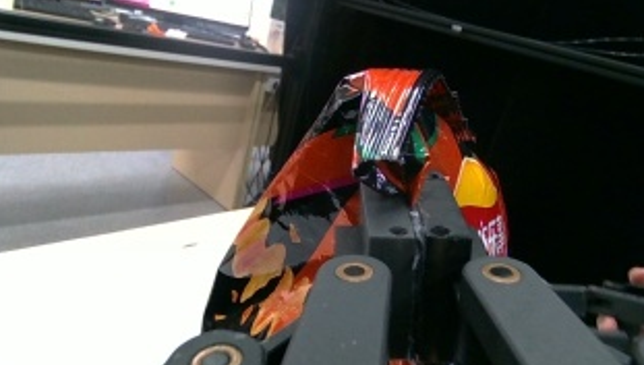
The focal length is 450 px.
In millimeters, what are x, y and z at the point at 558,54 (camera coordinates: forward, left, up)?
(1060, -575, 310)

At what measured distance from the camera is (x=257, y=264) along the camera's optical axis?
0.537 feet

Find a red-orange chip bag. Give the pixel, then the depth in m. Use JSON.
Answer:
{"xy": [382, 144], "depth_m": 0.117}

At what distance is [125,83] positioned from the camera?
1.596m

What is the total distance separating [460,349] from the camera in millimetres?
80

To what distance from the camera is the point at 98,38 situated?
4.624 ft

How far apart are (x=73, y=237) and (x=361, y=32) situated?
1291 mm

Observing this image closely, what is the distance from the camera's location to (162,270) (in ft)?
1.654

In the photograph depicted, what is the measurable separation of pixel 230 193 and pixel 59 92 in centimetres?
89.3

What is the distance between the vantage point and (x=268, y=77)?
6.150 ft

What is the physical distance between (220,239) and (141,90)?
120.4cm

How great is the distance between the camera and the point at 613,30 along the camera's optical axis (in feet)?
3.455

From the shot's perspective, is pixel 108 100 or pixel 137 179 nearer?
pixel 108 100

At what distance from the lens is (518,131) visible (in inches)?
47.96

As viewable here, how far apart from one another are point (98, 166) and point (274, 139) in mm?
1004

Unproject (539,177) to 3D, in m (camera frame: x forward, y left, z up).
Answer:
(1.191, -0.596, 0.014)

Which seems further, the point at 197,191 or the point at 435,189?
the point at 197,191

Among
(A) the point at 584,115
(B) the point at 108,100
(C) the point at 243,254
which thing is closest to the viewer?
(C) the point at 243,254
